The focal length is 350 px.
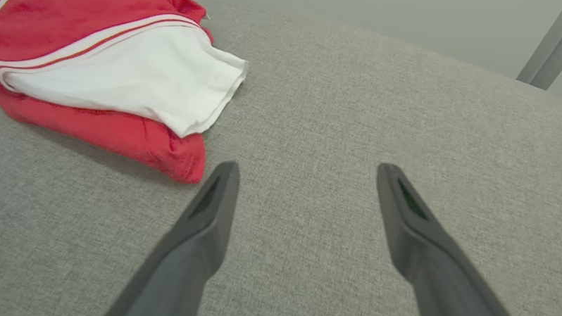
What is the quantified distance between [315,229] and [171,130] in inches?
3.95

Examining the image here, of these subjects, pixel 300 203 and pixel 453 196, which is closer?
pixel 300 203

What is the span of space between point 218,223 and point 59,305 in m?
0.12

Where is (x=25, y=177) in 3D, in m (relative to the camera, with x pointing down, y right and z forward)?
(0.011, -0.144, 0.194)

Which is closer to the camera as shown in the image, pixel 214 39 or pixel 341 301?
pixel 341 301

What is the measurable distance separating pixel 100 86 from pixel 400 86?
0.26 metres

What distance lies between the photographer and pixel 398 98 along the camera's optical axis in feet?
1.01

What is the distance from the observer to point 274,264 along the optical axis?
181mm

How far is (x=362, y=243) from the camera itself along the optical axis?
0.643 ft

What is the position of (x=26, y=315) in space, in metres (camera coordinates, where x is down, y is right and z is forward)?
(0.071, -0.114, 0.153)

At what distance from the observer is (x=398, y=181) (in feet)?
0.31

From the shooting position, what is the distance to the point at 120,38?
0.25m

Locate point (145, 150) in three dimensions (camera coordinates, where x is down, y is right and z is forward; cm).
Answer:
(-0.4, -7.2, 18.5)

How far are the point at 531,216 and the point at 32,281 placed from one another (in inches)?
11.75

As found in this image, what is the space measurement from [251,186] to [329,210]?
0.163 feet

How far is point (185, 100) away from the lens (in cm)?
24.2

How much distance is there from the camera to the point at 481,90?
0.36m

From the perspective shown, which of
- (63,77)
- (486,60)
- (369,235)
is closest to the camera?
(369,235)

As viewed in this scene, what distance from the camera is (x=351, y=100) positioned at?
0.957 feet

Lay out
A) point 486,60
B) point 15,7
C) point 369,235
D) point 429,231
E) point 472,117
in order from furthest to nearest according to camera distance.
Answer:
1. point 486,60
2. point 472,117
3. point 15,7
4. point 369,235
5. point 429,231

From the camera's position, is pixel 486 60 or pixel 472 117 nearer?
pixel 472 117

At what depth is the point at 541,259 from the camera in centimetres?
20.5

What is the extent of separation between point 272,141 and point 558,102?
0.38 metres
